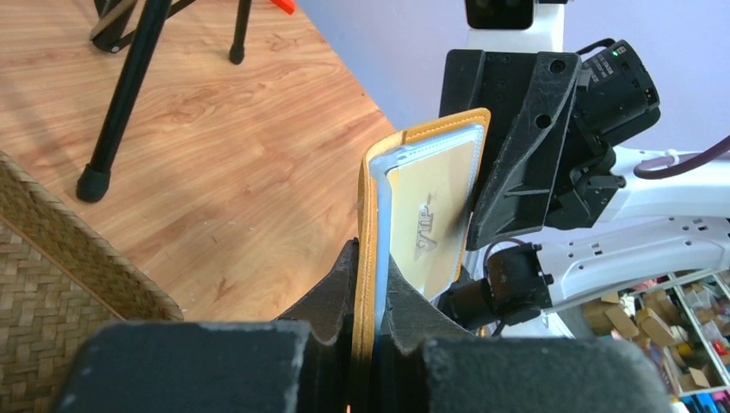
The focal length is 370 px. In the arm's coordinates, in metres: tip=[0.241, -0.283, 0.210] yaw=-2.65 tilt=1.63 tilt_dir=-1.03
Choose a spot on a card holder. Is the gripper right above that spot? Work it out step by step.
Card holder: at (419, 169)
Where the gripper would land: (368, 253)
Gap right in the picture ≈ -0.005 m (as if seen from straight overhead; perspective puts the point's pixel right of the landing spot)
Gap up in the picture ≈ 0.018 m
Picture right, in the arm's axes = (cos(yaw), sin(yaw)) = (cos(-2.65), sin(-2.65)) = (-0.882, -0.472)
Picture up, in the arm's axes = (-sin(yaw), cos(yaw)) = (0.472, -0.882)
Move = gap right * picture right + gap up * picture up = -0.005 * (-0.882, -0.472) + 0.018 * (0.472, -0.882) = (0.013, -0.014) m
New position = tip + move = (0.241, -0.283) + (0.013, -0.014) = (0.254, -0.297) m
Length of the move = sqrt(0.013^2 + (-0.014)^2) = 0.019 m
Lined up (within 0.02 m)? 0.019 < 0.02, so yes
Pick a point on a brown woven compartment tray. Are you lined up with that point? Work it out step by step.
Brown woven compartment tray: at (71, 286)
Where the gripper would land: (368, 253)
Gap right in the picture ≈ -0.087 m
Gap up in the picture ≈ 0.037 m (as if seen from straight overhead; perspective puts the point's pixel below the landing spot)
Picture right, in the arm's axes = (cos(yaw), sin(yaw)) = (cos(-2.65), sin(-2.65)) = (-0.882, -0.472)
Picture up, in the arm's axes = (-sin(yaw), cos(yaw)) = (0.472, -0.882)
Move = gap right * picture right + gap up * picture up = -0.087 * (-0.882, -0.472) + 0.037 * (0.472, -0.882) = (0.094, 0.008) m
New position = tip + move = (0.241, -0.283) + (0.094, 0.008) = (0.335, -0.275) m
Length of the move = sqrt(0.094^2 + 0.008^2) = 0.094 m
Lined up (within 0.02 m)? 0.094 >= 0.02, so no
